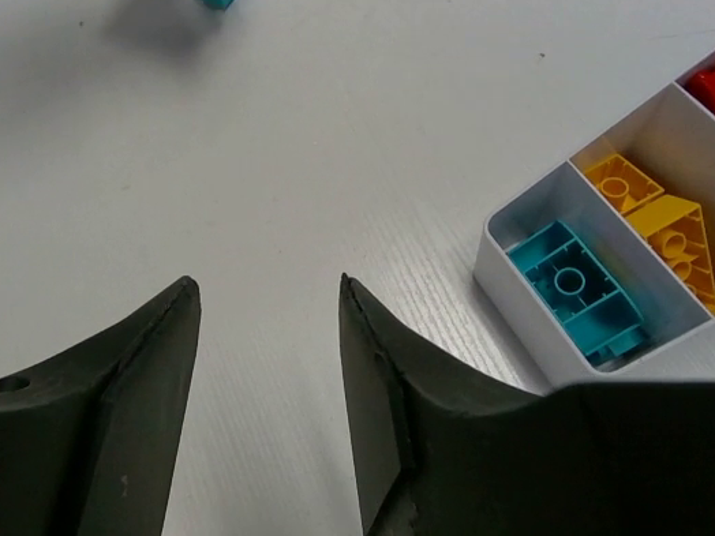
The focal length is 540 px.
### How deep is the red lego relative to the fingertips, in the gripper's pointing direction? In mm, please.
122 millimeters

### Sideways, where's the red lego compared to the fingertips? In mm, please.
Right by 194 millimeters

